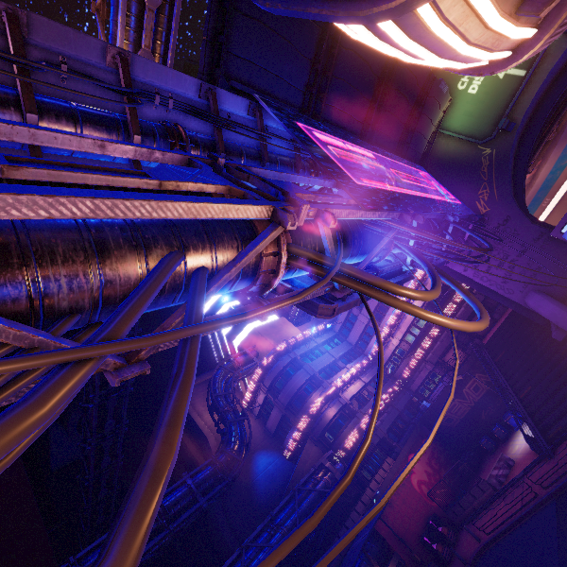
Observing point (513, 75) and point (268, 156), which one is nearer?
point (268, 156)

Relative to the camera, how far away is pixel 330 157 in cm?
748

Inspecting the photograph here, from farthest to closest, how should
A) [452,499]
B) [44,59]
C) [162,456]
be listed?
[452,499], [44,59], [162,456]

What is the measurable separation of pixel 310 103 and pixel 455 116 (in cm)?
1433

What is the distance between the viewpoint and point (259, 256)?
4.86 m

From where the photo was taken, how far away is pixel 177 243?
150 inches

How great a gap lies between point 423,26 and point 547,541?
22.5 m

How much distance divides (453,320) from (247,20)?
839 cm

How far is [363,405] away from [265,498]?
1381cm

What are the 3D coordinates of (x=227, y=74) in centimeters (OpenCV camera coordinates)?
(-142, -531, 760)

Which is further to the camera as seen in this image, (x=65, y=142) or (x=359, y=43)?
(x=359, y=43)

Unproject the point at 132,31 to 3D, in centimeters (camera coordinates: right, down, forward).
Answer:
(-631, -1058, 1264)

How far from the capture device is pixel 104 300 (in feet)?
10.7

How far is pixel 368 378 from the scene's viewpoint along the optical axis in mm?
37693

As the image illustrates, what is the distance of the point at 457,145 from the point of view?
65.0ft

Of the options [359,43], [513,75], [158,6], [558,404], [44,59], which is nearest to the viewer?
[44,59]

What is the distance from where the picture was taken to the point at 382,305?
39089 millimetres

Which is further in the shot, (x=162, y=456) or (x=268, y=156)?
(x=268, y=156)

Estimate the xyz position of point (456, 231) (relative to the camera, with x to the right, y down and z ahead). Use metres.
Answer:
(9.37, -2.79, 16.05)

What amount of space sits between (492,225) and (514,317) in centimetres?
1133

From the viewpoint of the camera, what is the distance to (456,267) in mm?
21078

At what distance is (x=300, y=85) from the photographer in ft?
31.2

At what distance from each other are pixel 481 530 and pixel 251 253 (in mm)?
26010
